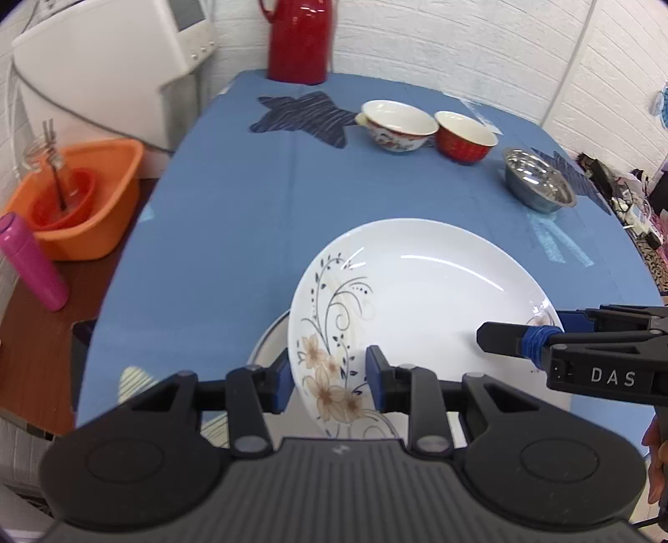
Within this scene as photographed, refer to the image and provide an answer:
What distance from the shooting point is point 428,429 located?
0.213 feet

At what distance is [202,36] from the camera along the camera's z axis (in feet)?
1.47

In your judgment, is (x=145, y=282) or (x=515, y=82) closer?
(x=145, y=282)

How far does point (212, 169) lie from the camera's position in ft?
1.16

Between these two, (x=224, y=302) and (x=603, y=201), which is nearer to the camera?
(x=224, y=302)

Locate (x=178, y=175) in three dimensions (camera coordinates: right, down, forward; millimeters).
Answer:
(-210, -129, 337)

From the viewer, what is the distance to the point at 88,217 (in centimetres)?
47.0

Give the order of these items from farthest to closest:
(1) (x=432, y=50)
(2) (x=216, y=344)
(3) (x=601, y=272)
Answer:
(1) (x=432, y=50), (3) (x=601, y=272), (2) (x=216, y=344)

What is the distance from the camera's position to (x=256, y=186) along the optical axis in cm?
34.2

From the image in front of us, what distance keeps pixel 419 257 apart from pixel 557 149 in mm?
764

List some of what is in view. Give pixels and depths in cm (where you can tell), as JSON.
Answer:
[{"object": "orange basin", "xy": [104, 235], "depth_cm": 42.1}, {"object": "white plate", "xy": [418, 301], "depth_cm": 19.4}, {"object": "pink bottle", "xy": [31, 261]}]

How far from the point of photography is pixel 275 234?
0.30m

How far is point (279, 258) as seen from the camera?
28.7 cm

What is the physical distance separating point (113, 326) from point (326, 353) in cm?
20.4

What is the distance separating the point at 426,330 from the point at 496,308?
5.5 cm

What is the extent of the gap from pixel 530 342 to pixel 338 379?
0.10 meters

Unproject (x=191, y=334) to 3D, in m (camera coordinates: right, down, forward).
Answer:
(-0.126, 0.047, 0.229)

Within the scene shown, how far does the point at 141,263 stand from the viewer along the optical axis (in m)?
0.26
